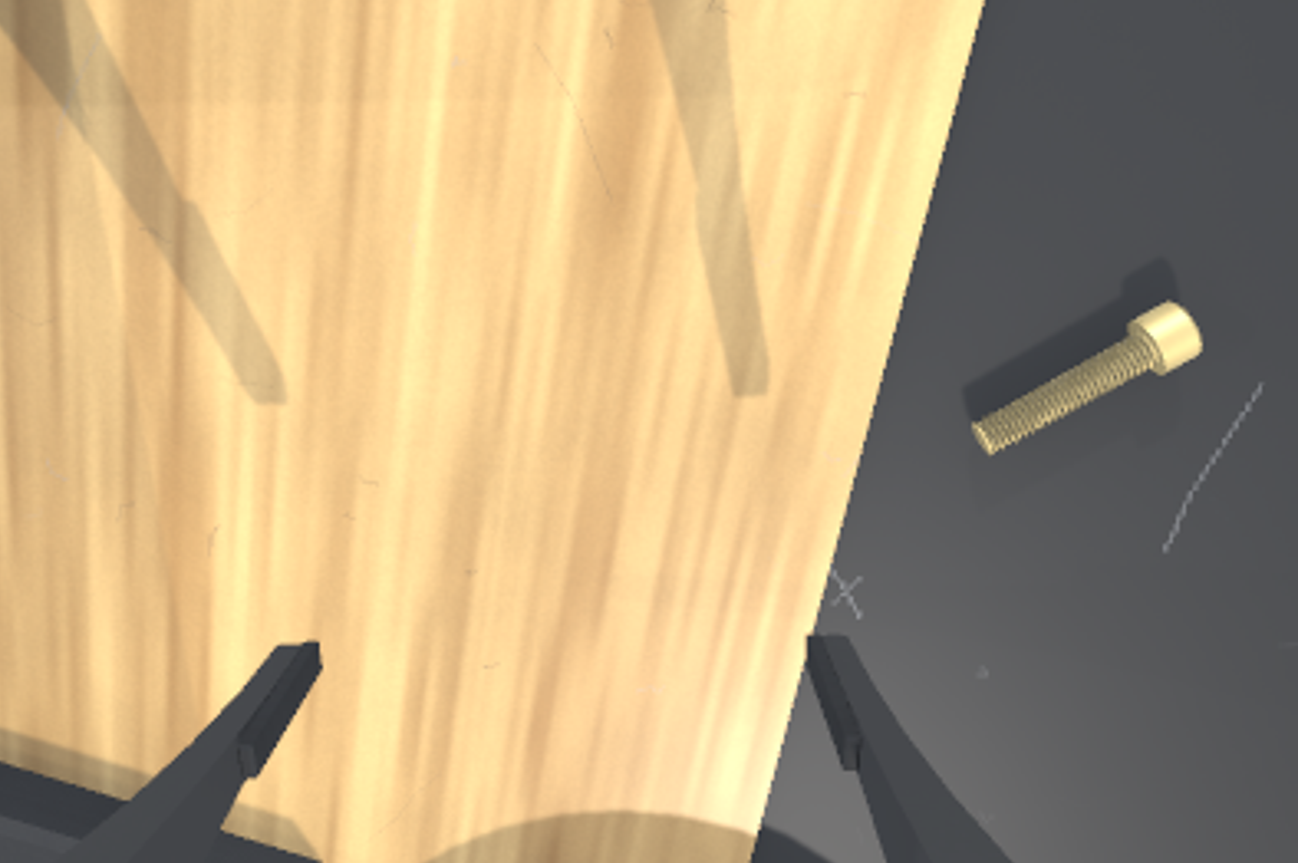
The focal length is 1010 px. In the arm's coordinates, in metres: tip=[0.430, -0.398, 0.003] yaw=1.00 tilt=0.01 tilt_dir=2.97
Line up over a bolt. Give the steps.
Bolt: at (1141, 350)
Spot straight below the gripper: (574, 562)
Offset right in the picture ≈ 0.086 m
Offset up in the picture ≈ 0.034 m
Picture right, in the arm's axes = (cos(yaw), sin(yaw)) = (cos(1.00), sin(1.00)) = (0.540, 0.841)
Picture up, in the arm's axes = (-sin(yaw), cos(yaw)) = (-0.841, 0.540)
Move = offset right × picture right + offset up × picture up = 0.086 × (0.540, 0.841) + 0.034 × (-0.841, 0.540) = (0.018, 0.091) m
Goal = tip + move = (0.430, -0.398) + (0.018, 0.091) = (0.448, -0.307) m
Length of the move = √(0.018² + 0.091²) = 0.093 m
Lined up already (within 0.02 m)? 0.093 ≥ 0.02, so no
